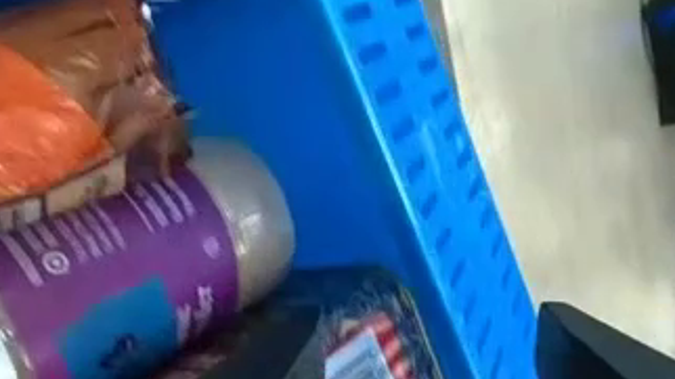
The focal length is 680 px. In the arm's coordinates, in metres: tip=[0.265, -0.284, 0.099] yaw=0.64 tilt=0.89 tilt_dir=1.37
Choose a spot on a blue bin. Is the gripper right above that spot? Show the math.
Blue bin: pixel (386, 166)
Where the gripper would land: (256, 340)
Gap right in the image ≈ -0.010 m (measured parallel to the ground, though from here the point appears right of the landing spot)
Gap up in the image ≈ 0.026 m
Image right, in the arm's axes = (cos(yaw), sin(yaw)) = (cos(0.64), sin(0.64)) = (0.802, 0.597)
Image up, in the arm's axes = (-sin(yaw), cos(yaw)) = (-0.597, 0.802)
Move = gap right × image right + gap up × image up = -0.010 × (0.802, 0.597) + 0.026 × (-0.597, 0.802) = (-0.024, 0.015) m
Goal = tip + move = (0.265, -0.284) + (-0.024, 0.015) = (0.241, -0.269) m
Distance to move = √((-0.024)² + 0.015²) = 0.028 m
Lined up (within 0.02 m)? 0.028 ≥ 0.02, so no
